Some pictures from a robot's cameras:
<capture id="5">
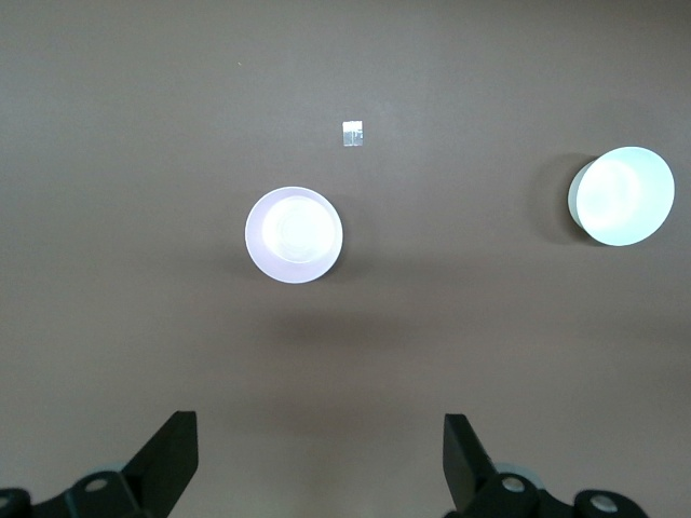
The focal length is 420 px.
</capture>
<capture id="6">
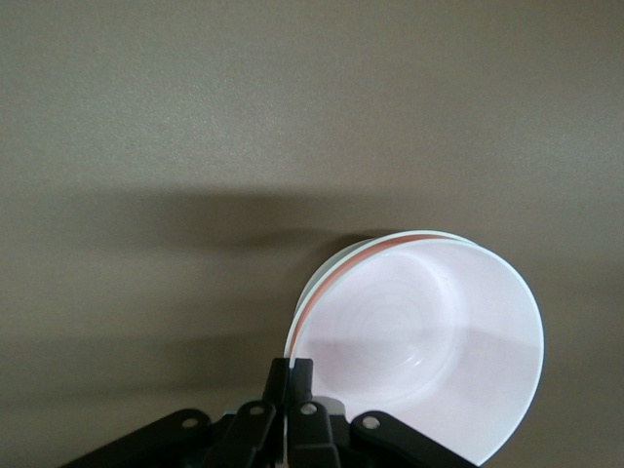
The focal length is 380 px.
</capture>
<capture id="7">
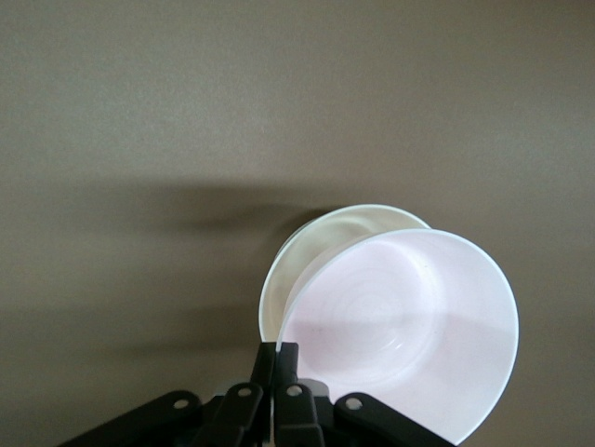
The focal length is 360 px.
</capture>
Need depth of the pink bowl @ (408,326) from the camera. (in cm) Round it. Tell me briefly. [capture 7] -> About 20 cm.
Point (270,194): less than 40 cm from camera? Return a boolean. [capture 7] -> true
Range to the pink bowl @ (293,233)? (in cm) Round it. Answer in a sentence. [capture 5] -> That's 54 cm.
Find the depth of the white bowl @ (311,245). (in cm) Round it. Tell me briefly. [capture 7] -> Approximately 22 cm.
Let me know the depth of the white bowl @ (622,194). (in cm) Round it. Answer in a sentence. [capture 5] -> The depth is 52 cm.
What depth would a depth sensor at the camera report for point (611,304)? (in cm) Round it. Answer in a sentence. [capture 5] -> The camera is 56 cm from point (611,304).
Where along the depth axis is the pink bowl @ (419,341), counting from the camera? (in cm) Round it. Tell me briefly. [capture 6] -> Looks like 20 cm.
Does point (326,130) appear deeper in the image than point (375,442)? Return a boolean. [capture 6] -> true
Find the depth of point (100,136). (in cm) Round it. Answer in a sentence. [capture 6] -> The depth is 16 cm.
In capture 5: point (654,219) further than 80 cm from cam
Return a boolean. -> false
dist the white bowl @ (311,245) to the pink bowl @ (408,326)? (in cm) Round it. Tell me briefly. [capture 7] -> Somewhere around 7 cm.
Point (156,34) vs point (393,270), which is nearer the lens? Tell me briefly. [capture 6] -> Closer: point (156,34)
